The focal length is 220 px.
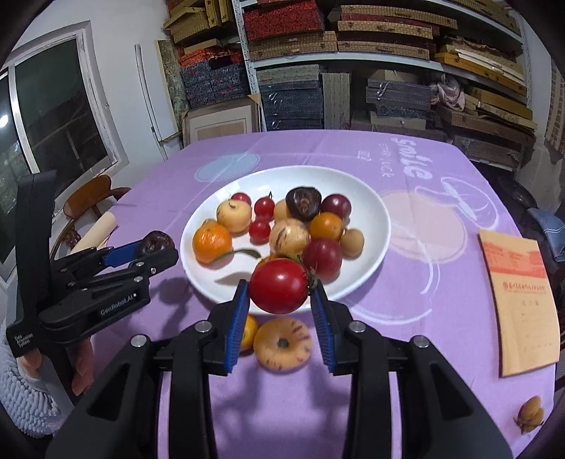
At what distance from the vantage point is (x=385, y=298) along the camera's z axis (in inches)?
7.65

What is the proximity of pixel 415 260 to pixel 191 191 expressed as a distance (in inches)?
16.83

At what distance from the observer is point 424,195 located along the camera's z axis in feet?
1.009

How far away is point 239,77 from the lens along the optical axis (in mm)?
1175

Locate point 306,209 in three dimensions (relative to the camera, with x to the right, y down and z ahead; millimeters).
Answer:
(31, -26, 246)

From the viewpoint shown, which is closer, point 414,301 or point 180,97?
point 414,301

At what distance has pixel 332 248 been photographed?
7.74 inches

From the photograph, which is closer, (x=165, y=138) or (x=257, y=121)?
(x=257, y=121)

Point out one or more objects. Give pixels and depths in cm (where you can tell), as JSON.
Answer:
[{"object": "striped yellow fruit", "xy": [283, 348], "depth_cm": 14.9}, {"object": "orange booklet", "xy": [519, 304]}, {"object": "small dried fruit", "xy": [530, 418]}, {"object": "orange fruit", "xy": [249, 332]}, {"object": "red tomato", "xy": [278, 285], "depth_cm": 10.7}, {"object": "mangosteen", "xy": [155, 242], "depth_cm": 19.0}]

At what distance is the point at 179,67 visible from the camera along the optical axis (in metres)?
1.198

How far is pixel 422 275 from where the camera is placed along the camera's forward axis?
0.202 meters

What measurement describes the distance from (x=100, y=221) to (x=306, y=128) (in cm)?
126.1

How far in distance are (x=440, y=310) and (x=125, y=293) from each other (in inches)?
10.82

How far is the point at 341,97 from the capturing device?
1.076 m

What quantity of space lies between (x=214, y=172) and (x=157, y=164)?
1.193m

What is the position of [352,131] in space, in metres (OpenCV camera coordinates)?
(0.219, -0.302, 0.576)

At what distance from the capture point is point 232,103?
48.16 inches

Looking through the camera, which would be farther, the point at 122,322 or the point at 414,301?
the point at 122,322
